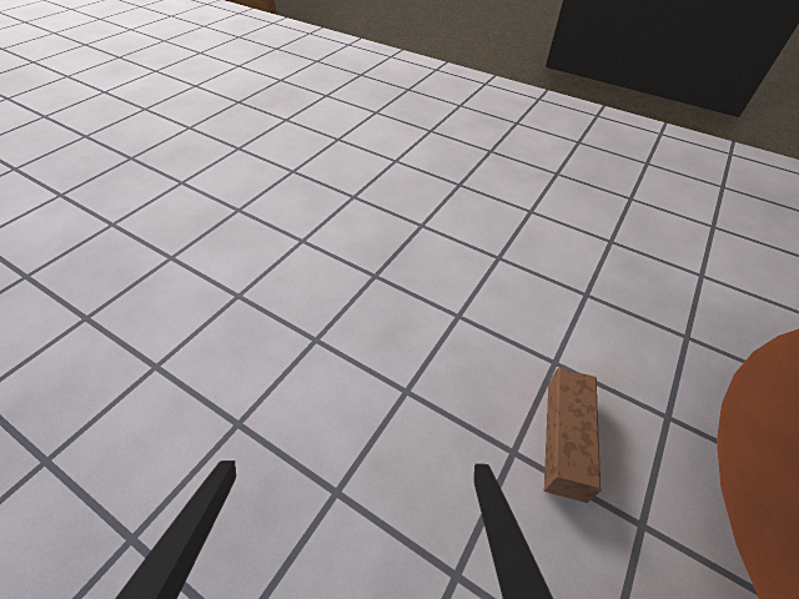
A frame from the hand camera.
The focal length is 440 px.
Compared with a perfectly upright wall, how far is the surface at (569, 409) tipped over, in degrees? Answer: 90
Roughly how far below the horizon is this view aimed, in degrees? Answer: 49
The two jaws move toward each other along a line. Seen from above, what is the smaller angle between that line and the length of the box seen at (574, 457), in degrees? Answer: 76
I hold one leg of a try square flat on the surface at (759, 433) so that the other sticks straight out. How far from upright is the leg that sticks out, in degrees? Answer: 16
